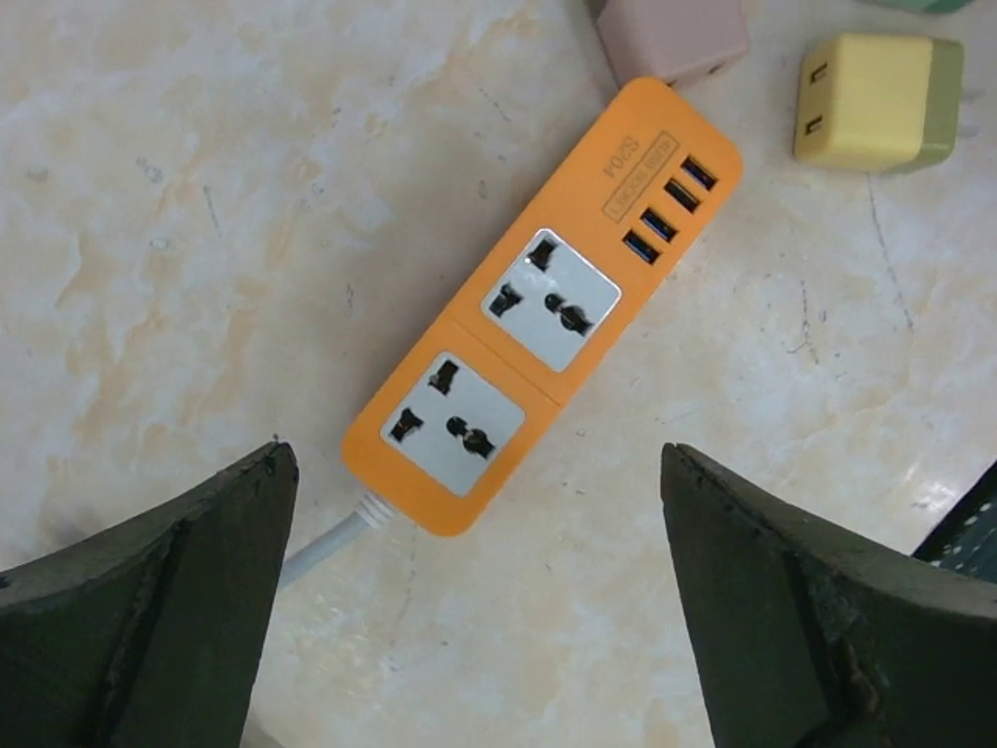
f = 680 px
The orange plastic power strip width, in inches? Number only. 2
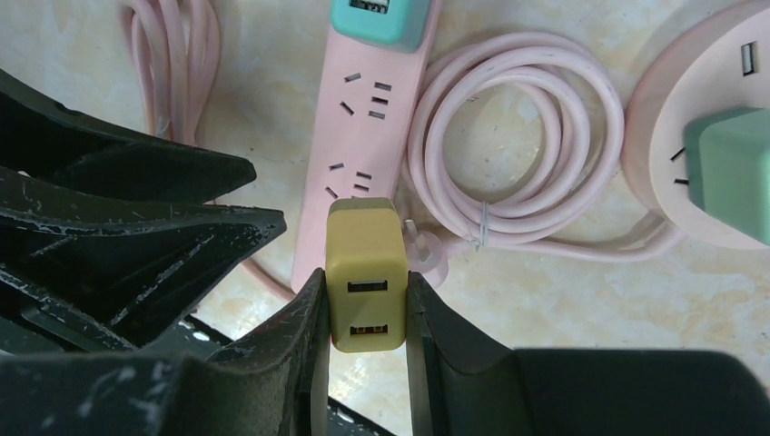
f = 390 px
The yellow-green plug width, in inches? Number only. 1
